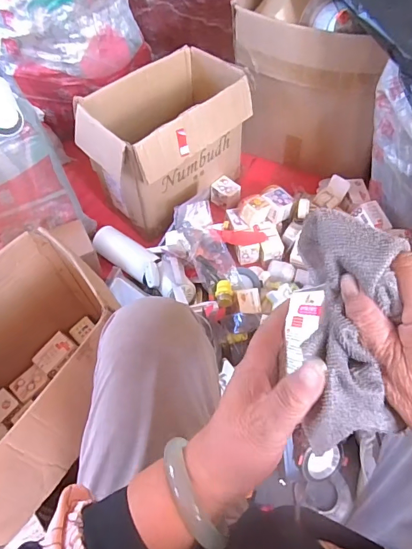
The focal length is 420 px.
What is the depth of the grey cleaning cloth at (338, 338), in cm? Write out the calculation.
Edges: (322, 209), (322, 454)
Actual span ≈ 15.1 cm
Apparent span = 454 − 209 = 245 px
Distance from the camera = focal length × actual span / apparent span = 420 × 15.1 / 245 = 25.9 cm
